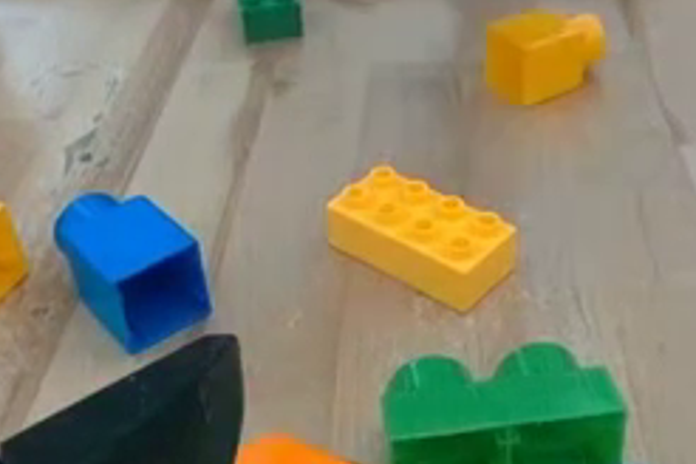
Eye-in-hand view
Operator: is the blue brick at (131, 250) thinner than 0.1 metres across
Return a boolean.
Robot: true
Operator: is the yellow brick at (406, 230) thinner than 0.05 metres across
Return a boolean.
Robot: true
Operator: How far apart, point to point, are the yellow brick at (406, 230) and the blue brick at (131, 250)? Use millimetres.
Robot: 92 millimetres
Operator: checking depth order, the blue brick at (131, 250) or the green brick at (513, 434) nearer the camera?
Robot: the green brick
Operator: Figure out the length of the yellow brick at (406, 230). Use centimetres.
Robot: 6.7 centimetres
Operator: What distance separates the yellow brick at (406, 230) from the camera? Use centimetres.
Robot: 32.2 centimetres
